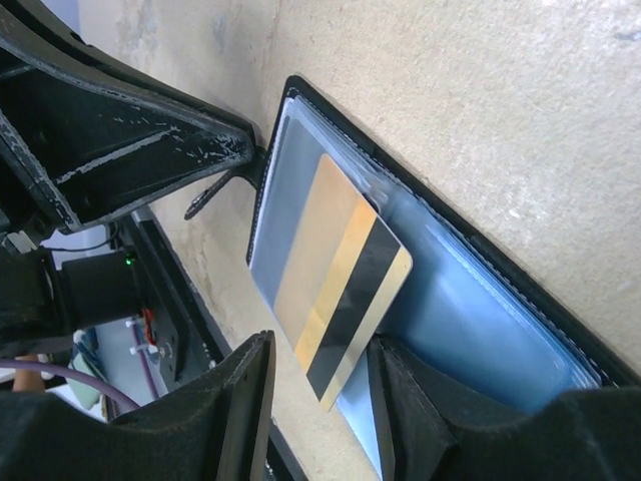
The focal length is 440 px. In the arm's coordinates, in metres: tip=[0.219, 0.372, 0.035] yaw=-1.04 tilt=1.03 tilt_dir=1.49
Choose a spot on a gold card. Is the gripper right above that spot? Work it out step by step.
Gold card: pixel (348, 266)
Spot straight below the gripper: (343, 316)
Error right in the picture ≈ 0.002 m
Error up in the picture ≈ 0.019 m
Picture right, in the arm's axes = (cos(yaw), sin(yaw)) = (cos(-1.04), sin(-1.04)) = (0.506, -0.862)
Picture up, in the arm's axes = (-sin(yaw), cos(yaw)) = (0.862, 0.506)
Move = error right × picture right + error up × picture up = 0.002 × (0.506, -0.862) + 0.019 × (0.862, 0.506) = (0.017, 0.008) m
New position = tip + move = (0.219, 0.372) + (0.017, 0.008) = (0.236, 0.380) m
Length of the move = √(0.017² + 0.008²) = 0.019 m
Lined up (within 0.02 m)? 0.019 < 0.02, so yes
